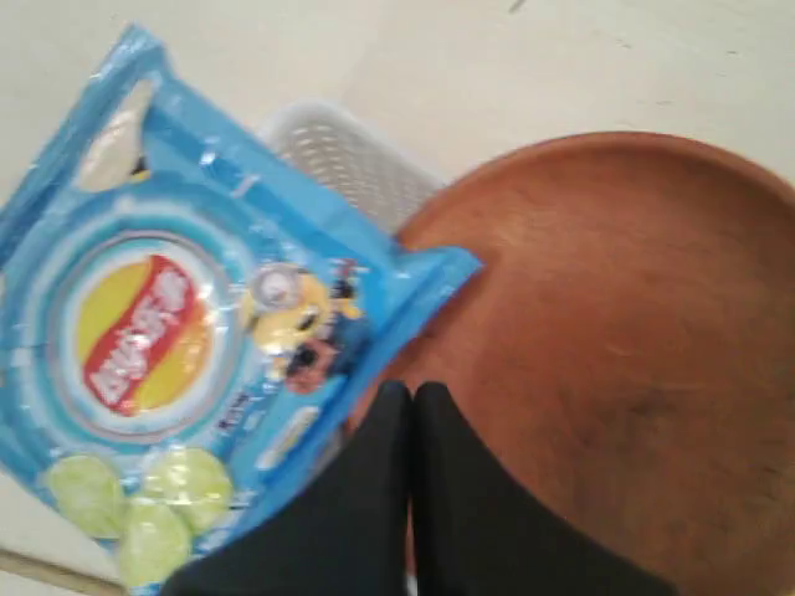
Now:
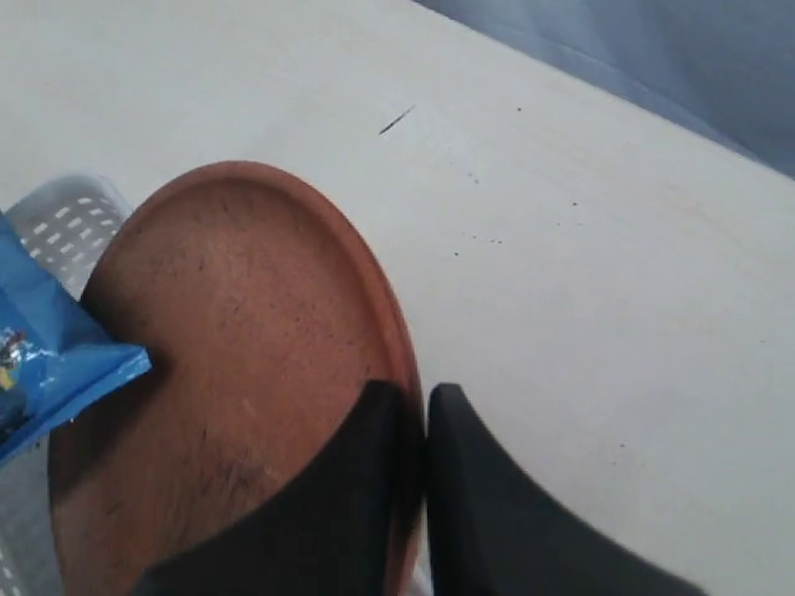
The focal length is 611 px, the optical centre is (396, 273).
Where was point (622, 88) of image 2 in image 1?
out of view
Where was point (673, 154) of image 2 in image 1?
out of view
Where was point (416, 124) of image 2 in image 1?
out of view
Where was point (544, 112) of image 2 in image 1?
out of view
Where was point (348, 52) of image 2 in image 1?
out of view
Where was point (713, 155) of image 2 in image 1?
out of view
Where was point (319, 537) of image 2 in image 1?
on the gripper
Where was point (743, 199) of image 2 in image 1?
out of view
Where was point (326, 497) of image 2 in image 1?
on the gripper
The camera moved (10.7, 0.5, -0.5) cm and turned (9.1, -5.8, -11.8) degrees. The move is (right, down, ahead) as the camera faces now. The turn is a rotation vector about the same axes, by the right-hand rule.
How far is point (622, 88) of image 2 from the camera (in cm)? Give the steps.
Same point in image 1: out of view, so can't triangulate
Estimated depth ≈ 32.3 cm
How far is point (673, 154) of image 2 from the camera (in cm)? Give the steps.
Same point in image 1: out of view, so can't triangulate
Estimated depth ≈ 28.3 cm
